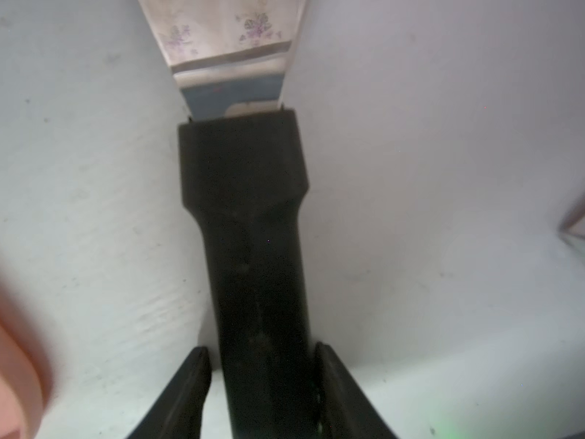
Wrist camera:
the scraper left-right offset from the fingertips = Left 0.3 inches.
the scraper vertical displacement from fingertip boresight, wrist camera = Up 3.8 inches.
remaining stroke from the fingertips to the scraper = 0.6 inches.
